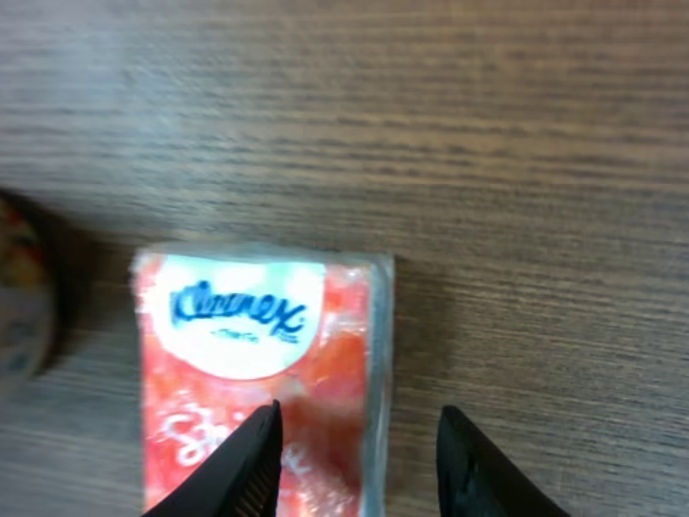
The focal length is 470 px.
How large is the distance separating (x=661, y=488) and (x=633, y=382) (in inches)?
1.06

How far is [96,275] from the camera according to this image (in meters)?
0.13

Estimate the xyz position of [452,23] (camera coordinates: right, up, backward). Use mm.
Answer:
(25, 54, -106)

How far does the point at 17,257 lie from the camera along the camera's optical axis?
122 millimetres

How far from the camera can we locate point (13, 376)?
0.12 meters

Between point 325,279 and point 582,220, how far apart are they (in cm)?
6.1

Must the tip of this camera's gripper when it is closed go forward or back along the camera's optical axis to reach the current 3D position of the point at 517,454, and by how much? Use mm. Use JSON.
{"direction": "forward", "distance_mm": 19}

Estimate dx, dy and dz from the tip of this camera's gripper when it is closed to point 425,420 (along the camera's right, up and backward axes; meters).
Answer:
(0.018, -0.006, -0.023)

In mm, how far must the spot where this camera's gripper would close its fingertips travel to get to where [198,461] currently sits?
35

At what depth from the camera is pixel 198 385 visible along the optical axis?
9.7 cm

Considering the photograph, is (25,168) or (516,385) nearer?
(516,385)

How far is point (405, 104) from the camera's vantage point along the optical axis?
110 mm

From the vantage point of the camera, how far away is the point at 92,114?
0.420 ft

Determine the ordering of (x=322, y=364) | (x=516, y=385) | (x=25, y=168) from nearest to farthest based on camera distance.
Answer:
(x=322, y=364), (x=516, y=385), (x=25, y=168)

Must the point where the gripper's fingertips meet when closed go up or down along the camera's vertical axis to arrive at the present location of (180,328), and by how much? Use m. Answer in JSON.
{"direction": "up", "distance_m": 0.020}

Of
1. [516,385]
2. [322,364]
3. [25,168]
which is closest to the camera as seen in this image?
[322,364]

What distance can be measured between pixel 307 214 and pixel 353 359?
43mm

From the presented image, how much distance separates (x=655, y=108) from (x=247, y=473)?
108 millimetres

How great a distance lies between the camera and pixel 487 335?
11.2 cm

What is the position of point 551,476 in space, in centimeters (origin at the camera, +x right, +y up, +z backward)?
(5.1, -5.4, -11.2)

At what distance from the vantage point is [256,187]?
4.73 inches

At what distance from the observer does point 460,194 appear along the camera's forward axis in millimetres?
109

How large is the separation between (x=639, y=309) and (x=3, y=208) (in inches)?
6.44

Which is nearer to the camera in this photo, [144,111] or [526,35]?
[526,35]

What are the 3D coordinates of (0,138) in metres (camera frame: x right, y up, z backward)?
(-0.099, 0.034, -0.135)

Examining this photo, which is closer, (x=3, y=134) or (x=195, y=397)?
(x=195, y=397)

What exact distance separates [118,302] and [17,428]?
0.06 meters
